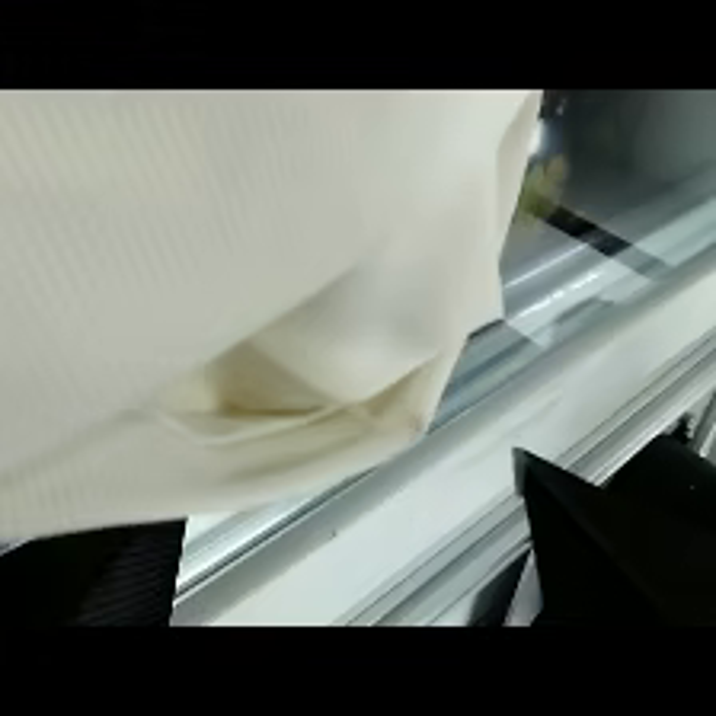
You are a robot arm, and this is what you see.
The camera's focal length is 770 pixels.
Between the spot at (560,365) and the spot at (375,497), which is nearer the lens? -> spot at (375,497)
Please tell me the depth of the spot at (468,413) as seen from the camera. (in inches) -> 12.3
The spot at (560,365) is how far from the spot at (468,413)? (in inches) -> 2.4
